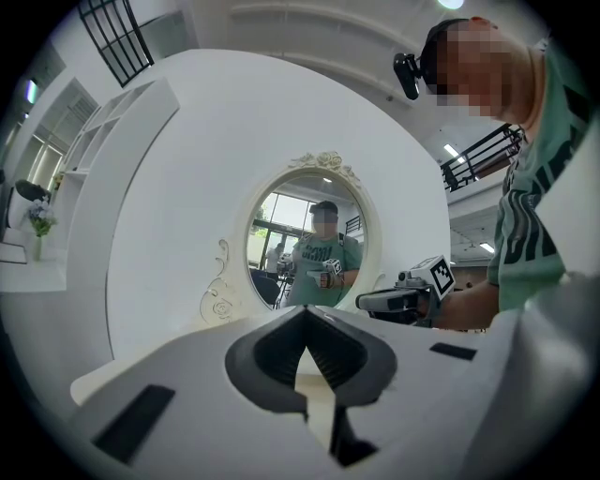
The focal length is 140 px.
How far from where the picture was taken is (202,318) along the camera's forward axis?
15.04 inches

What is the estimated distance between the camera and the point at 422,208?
0.637 meters

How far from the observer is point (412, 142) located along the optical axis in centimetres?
72.7

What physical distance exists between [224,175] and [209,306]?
0.470 meters

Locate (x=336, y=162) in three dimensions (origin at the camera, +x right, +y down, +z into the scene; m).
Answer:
(0.139, -0.300, 0.515)

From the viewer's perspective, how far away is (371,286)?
1.555 feet

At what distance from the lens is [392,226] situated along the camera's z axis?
1.918ft

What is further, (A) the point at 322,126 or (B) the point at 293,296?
(A) the point at 322,126

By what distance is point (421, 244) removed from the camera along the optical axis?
604mm

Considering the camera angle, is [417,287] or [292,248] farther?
[292,248]

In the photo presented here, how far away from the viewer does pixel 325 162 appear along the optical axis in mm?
513

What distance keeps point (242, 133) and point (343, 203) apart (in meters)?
0.547

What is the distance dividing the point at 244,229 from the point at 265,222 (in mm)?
90

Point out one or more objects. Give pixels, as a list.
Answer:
- oval mirror [308, 247]

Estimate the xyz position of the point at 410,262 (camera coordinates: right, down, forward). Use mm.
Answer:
(525, 121, 578)

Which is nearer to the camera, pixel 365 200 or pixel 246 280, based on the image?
pixel 246 280

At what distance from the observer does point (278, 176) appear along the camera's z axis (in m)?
0.488

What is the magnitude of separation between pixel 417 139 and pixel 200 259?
149.4 centimetres
